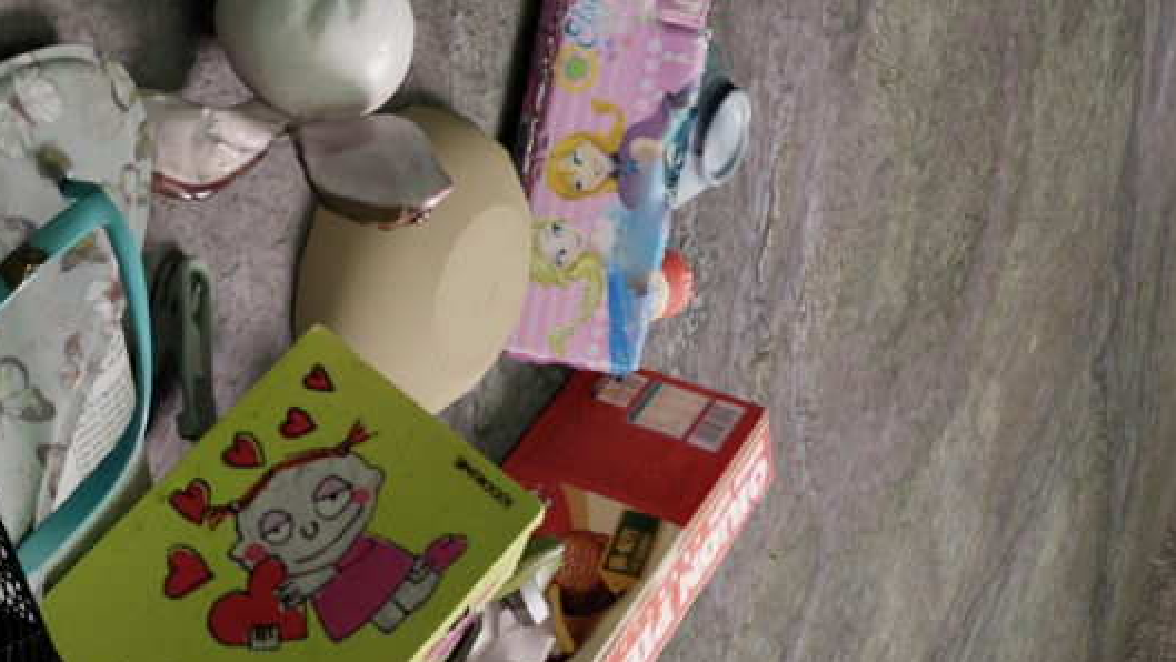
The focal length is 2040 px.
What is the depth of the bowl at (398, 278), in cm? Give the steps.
Edge pixels: (491, 135), (363, 358)
Real size ≈ 11.9 cm
Size in pixels = sqrt((491 - 363)^2 + (358 - 135)^2) = 257 px
Depth = focal length * real size / size in pixels = 2040 * 11.9 / 257 = 94.5 cm
